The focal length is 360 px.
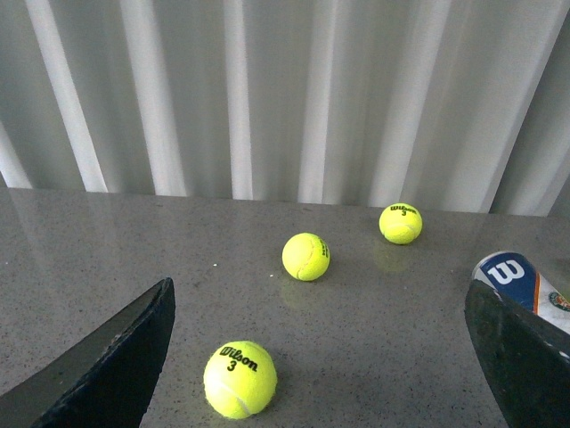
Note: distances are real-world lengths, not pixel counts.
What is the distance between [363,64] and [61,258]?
1.831 ft

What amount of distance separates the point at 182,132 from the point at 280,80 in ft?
0.65

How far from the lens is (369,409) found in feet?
1.15

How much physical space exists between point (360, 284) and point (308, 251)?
9.7cm

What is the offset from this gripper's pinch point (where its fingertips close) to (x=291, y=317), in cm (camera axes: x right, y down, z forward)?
(0.0, 10.3, 34.7)

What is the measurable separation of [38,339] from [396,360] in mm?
407

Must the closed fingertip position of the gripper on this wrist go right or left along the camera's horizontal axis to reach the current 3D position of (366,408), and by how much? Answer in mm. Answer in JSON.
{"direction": "right", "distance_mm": 72}

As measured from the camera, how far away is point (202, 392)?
1.165ft

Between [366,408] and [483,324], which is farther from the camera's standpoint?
[366,408]

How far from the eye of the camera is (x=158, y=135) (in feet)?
2.10

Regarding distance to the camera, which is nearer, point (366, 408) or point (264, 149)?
point (366, 408)

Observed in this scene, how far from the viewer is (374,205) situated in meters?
0.72

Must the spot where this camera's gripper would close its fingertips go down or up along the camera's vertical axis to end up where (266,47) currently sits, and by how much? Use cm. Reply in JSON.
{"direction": "up", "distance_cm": 29.4}

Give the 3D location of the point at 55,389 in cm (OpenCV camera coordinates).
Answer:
(-3.9, 2.9, 6.1)

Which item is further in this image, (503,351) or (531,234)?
(531,234)

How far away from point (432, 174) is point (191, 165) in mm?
470

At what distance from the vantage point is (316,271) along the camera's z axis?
0.49 m

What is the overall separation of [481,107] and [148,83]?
56.9 centimetres

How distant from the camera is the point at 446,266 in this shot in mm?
561

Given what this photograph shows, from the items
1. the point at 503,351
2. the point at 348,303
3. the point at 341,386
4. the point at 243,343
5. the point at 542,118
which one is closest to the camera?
the point at 503,351

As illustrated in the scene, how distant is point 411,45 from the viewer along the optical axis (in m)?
0.56

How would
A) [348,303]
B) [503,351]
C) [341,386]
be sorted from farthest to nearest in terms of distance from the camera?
[348,303] > [341,386] > [503,351]

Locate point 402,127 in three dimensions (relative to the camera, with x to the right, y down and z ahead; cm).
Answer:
(20.7, -16.0, 62.4)

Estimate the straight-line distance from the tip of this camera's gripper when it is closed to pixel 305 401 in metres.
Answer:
0.30

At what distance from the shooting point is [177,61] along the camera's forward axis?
582mm

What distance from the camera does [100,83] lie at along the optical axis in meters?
0.61

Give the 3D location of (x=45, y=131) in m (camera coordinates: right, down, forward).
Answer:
(-0.458, -0.168, 0.675)
